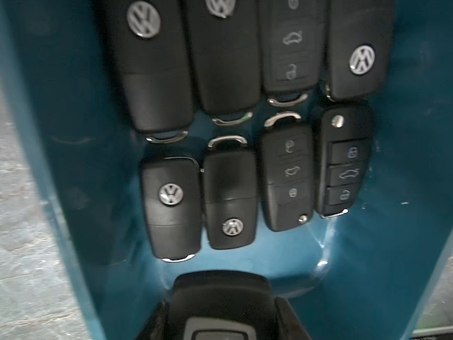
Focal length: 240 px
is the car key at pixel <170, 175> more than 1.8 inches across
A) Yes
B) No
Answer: B
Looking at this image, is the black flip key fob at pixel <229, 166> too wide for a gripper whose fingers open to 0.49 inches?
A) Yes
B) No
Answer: A
